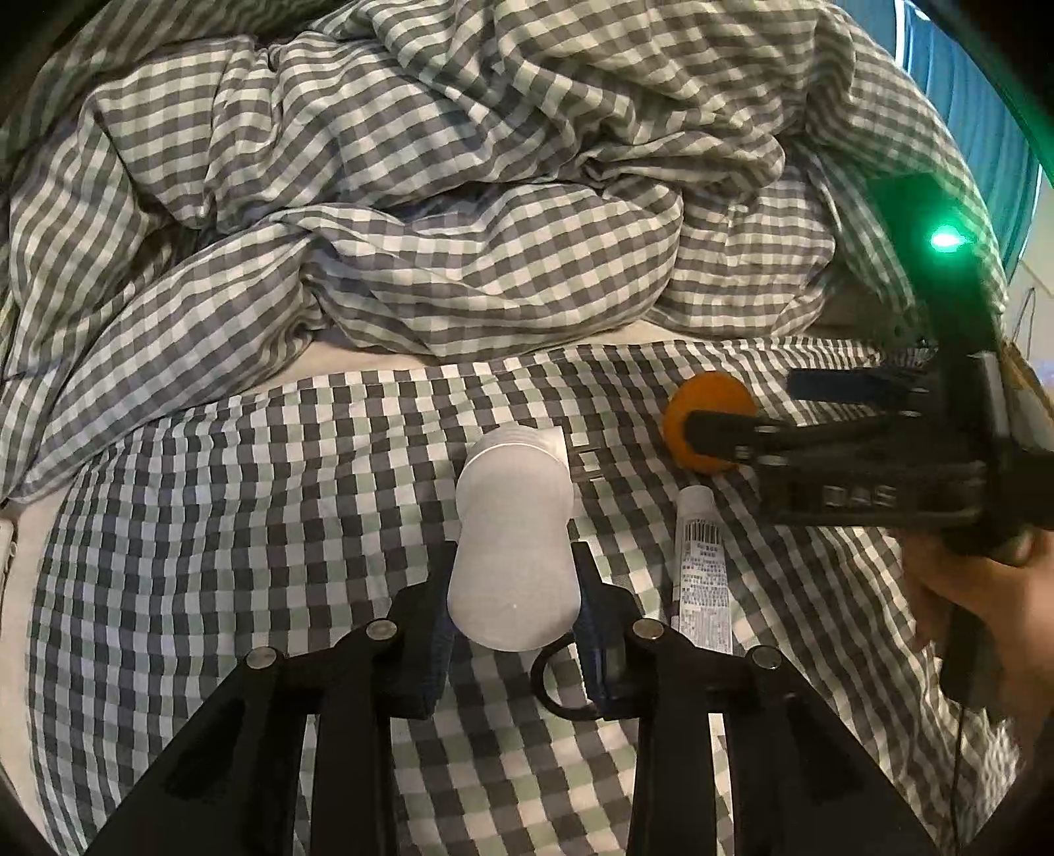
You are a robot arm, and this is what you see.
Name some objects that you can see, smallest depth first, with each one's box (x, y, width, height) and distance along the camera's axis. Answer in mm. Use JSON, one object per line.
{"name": "white tube", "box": [448, 425, 132, 226], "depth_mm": 91}
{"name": "black ring", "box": [530, 633, 72, 89], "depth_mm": 125}

